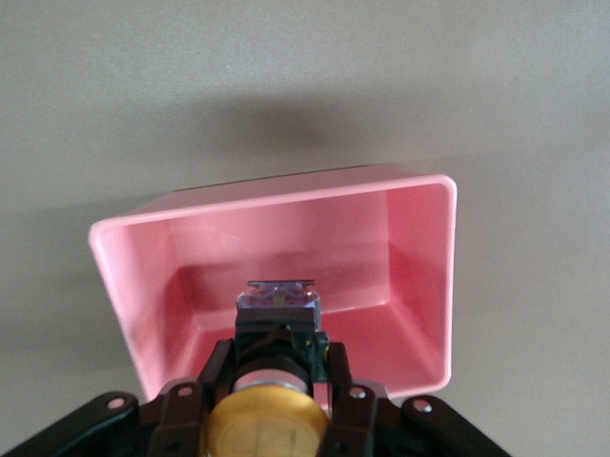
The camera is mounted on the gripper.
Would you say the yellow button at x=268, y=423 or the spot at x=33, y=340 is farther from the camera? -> The spot at x=33, y=340 lies farther out.
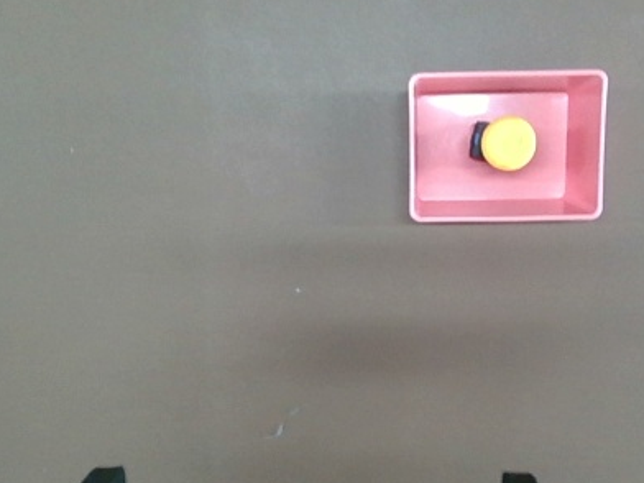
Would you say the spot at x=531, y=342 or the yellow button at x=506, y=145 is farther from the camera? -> The spot at x=531, y=342 lies farther out.
